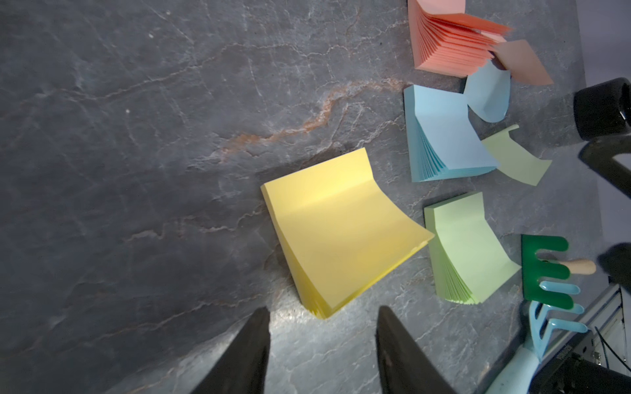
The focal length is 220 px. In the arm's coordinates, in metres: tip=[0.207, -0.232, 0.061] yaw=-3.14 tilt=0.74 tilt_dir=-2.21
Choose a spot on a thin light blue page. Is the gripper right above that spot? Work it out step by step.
Thin light blue page: pixel (487, 88)
Where the gripper would land: (282, 290)
Gap right in the picture ≈ 0.238 m
Gap up in the picture ≈ 0.180 m
Picture right, in the arm's axes = (cos(yaw), sin(yaw)) = (cos(-3.14), sin(-3.14)) = (-1.000, -0.002)
Picture up, in the arm's axes = (-sin(yaw), cos(yaw)) = (0.002, -1.000)
Move = gap right * picture right + gap up * picture up = 0.238 * (-1.000, -0.002) + 0.180 * (0.002, -1.000) = (-0.238, -0.180) m
Goal = tip + move = (0.207, -0.232) + (-0.238, -0.180) = (-0.031, -0.412) m
Length of the move = sqrt((-0.238)^2 + (-0.180)^2) = 0.298 m
Lined up (within 0.02 m)? 0.298 >= 0.02, so no
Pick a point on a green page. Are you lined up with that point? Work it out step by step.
Green page: pixel (520, 164)
Where the gripper would land: (282, 290)
Gap right in the picture ≈ 0.307 m
Gap up in the picture ≈ 0.103 m
Picture right, in the arm's axes = (cos(yaw), sin(yaw)) = (cos(-3.14), sin(-3.14)) = (-1.000, -0.002)
Picture up, in the arm's axes = (-sin(yaw), cos(yaw)) = (0.002, -1.000)
Move = gap right * picture right + gap up * picture up = 0.307 * (-1.000, -0.002) + 0.103 * (0.002, -1.000) = (-0.307, -0.104) m
Goal = tip + move = (0.207, -0.232) + (-0.307, -0.104) = (-0.100, -0.336) m
Length of the move = sqrt((-0.307)^2 + (-0.104)^2) = 0.324 m
Lined up (within 0.02 m)? 0.324 >= 0.02, so no
